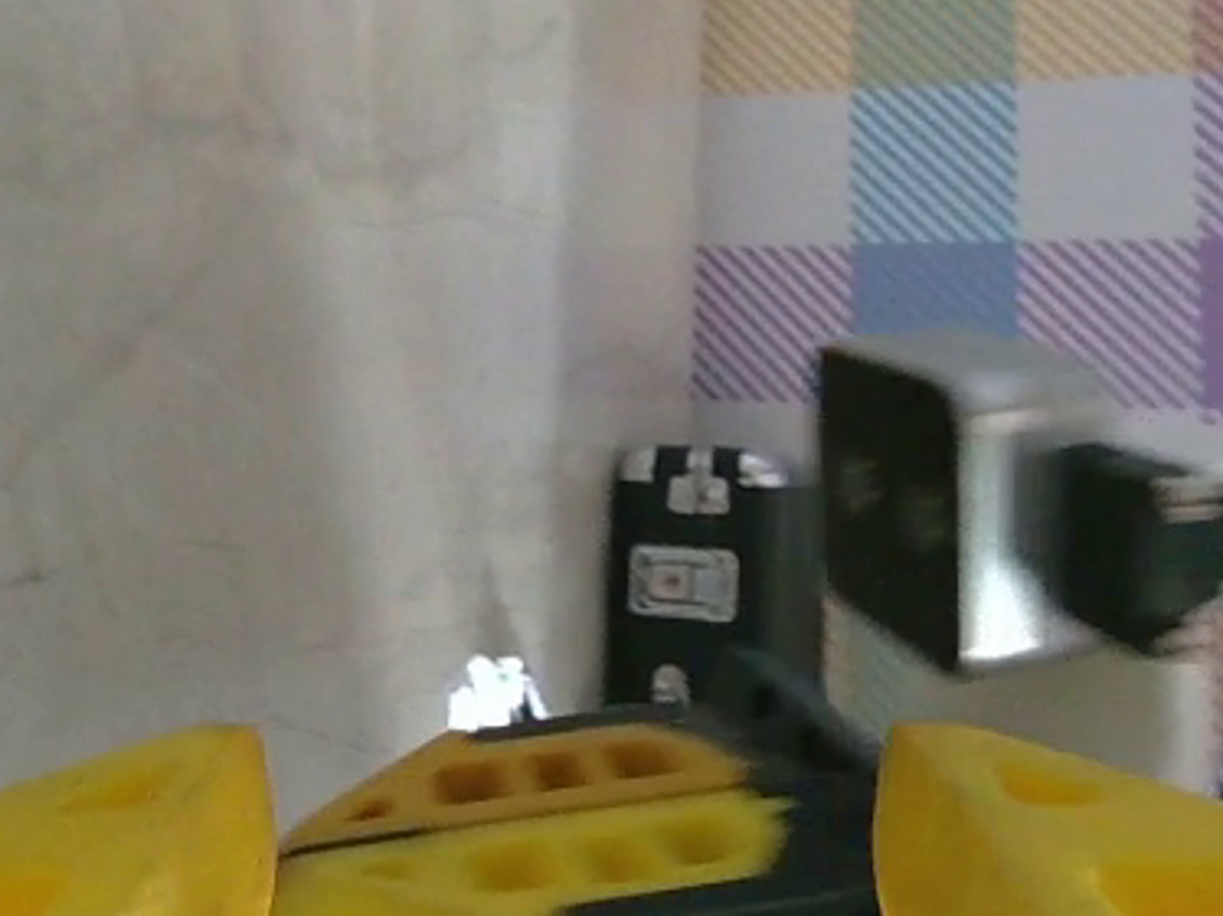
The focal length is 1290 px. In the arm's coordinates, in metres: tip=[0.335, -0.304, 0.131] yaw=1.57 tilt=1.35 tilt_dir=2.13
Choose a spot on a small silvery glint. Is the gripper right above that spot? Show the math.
Small silvery glint: at (492, 688)
Where the gripper would land: left of the image
Error right in the image ≈ 0.285 m
Error up in the image ≈ -0.052 m
Image right, in the arm's axes = (cos(yaw), sin(yaw)) = (cos(1.57), sin(1.57)) = (0.001, 1.000)
Image up, in the arm's axes = (-sin(yaw), cos(yaw)) = (-1.000, 0.001)
Move = error right × image right + error up × image up = 0.285 × (0.001, 1.000) + (-0.052) × (-1.000, 0.001) = (0.052, 0.285) m
Goal = tip + move = (0.335, -0.304) + (0.052, 0.285) = (0.387, -0.019) m
Length of the move = √(0.052² + 0.285²) = 0.290 m
Lined up (within 0.02 m)? 0.290 ≥ 0.02, so no
